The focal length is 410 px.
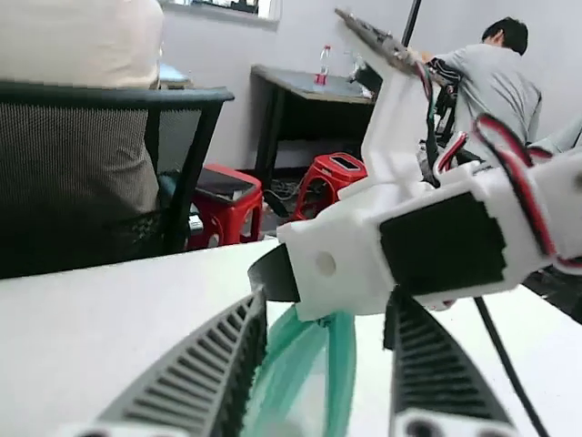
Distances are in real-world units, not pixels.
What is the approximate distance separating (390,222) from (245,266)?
1.377 ft

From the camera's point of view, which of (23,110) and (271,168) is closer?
(23,110)

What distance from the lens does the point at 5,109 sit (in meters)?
0.514

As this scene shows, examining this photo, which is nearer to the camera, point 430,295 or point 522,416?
point 430,295

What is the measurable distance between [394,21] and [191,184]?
2.261 m

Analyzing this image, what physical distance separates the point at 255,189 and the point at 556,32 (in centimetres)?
202.8

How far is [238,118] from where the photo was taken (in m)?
2.409

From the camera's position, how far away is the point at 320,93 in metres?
2.051

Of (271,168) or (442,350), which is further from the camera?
(271,168)

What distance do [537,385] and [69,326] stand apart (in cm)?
50.2

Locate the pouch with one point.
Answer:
[306,364]

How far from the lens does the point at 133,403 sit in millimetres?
81

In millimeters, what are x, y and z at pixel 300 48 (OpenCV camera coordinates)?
(53, -990, 2389)

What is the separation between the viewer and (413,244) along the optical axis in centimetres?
13.1

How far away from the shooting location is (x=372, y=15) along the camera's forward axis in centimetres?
243.4

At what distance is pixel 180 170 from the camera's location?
723 millimetres

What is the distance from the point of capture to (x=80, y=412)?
323 mm

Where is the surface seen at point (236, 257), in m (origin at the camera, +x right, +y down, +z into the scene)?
(-0.074, 0.051, 0.553)
